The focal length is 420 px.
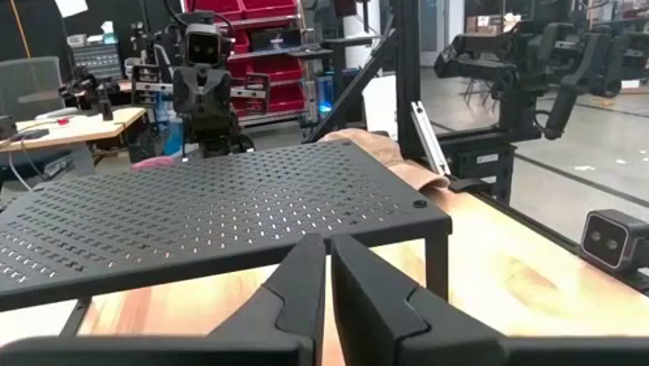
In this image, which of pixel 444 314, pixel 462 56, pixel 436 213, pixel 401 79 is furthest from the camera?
pixel 462 56

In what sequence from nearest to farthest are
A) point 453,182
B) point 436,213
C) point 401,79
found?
point 436,213
point 453,182
point 401,79

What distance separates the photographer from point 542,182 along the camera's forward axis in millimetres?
2890

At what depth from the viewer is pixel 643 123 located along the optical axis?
3970mm

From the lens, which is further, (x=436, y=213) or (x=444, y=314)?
(x=436, y=213)

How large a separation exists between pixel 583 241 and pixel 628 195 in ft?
8.618

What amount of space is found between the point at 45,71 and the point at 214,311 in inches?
123.38

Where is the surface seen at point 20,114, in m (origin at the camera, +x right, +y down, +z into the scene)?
(-2.096, -0.473, 2.730)

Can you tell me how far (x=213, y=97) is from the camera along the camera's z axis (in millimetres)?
532

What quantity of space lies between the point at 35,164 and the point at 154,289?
2258 millimetres

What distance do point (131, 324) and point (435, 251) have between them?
31.1 centimetres

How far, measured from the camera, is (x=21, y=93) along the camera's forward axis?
2.749 metres

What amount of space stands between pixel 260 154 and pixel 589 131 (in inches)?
166.78

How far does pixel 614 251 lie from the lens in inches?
16.43

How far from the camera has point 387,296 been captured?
0.072 meters

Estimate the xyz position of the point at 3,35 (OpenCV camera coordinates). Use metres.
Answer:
(-3.447, -1.580, 4.229)

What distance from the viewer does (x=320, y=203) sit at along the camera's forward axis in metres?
0.294

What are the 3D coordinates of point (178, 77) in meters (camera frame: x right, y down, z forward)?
(-0.190, -0.136, 0.534)

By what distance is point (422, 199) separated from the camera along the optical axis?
0.946ft

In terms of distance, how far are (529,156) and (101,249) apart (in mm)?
3613

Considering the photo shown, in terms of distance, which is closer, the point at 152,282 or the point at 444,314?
the point at 444,314

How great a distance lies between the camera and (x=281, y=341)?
35mm

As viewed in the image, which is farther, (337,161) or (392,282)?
(337,161)
